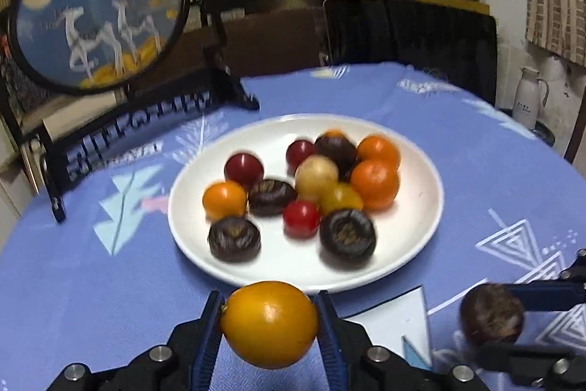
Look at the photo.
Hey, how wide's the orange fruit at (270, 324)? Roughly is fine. Roughly 4 cm
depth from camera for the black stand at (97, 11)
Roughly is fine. Roughly 29 cm
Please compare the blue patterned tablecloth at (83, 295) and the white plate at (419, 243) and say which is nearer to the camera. The white plate
